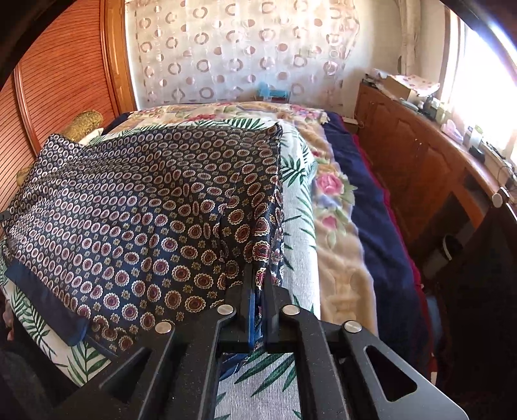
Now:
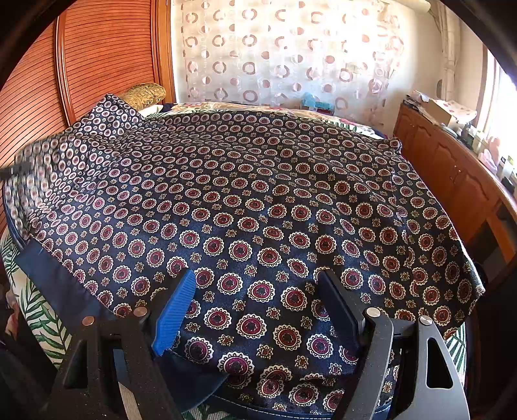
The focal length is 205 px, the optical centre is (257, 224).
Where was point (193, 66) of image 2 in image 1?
[149, 70]
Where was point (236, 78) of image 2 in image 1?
[191, 77]
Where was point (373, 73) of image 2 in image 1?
[327, 56]
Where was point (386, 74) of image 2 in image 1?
[342, 55]
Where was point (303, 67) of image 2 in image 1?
[256, 58]
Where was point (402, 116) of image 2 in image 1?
[361, 95]
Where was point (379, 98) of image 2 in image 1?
[335, 79]
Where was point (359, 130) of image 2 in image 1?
[311, 114]
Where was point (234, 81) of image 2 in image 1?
[189, 80]
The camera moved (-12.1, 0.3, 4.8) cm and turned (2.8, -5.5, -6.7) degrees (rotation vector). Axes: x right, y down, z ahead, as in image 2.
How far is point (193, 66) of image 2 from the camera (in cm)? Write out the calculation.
Match in image 1: (149, 70)
Lens distortion: too large to triangulate
Depth by eye ≈ 158.7 cm
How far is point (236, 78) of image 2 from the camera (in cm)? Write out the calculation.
Match in image 1: (191, 77)
Lens distortion: too large to triangulate
Depth by eye ≈ 164.5 cm
